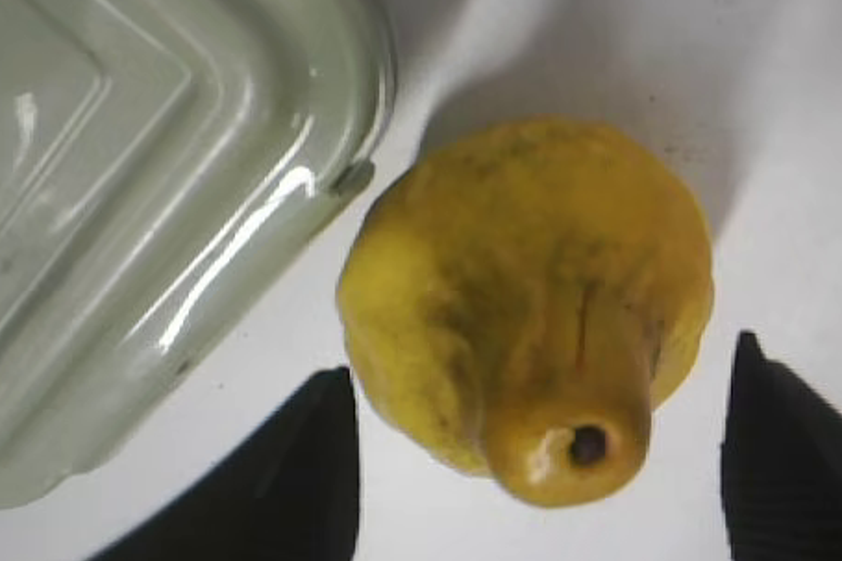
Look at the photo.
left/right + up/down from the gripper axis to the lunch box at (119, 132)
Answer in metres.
0.066 m to the left, then 0.027 m up

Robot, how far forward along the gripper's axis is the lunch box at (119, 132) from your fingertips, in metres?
0.039 m

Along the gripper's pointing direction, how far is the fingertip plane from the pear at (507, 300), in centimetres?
2.6 cm

